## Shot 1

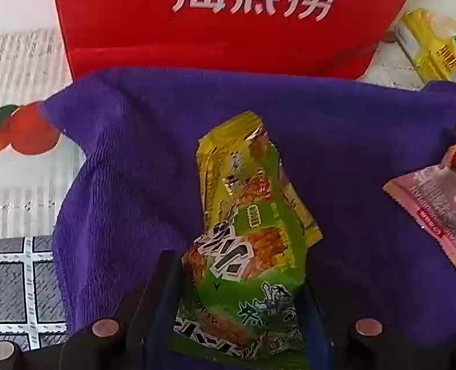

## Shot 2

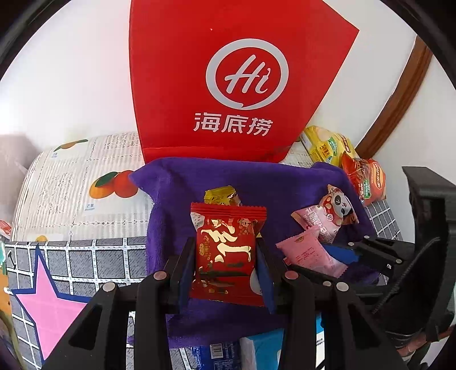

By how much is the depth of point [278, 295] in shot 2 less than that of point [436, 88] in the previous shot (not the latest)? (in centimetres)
20.5 centimeters.
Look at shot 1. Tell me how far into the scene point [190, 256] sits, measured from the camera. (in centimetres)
11.9 centimeters.
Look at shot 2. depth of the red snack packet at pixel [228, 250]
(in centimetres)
10.4 centimeters.
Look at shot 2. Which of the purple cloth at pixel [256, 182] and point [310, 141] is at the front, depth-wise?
The purple cloth at pixel [256, 182].
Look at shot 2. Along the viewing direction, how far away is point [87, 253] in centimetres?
15.5 centimeters.
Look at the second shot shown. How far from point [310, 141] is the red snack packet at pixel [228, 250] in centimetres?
33.8 centimeters.
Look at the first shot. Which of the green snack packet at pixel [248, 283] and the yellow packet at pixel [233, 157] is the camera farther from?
The yellow packet.
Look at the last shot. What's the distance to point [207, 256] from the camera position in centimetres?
10.3 centimeters.
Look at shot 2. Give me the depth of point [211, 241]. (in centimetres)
10.7 centimeters.
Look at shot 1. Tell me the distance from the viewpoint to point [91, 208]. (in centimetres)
16.0 centimeters.
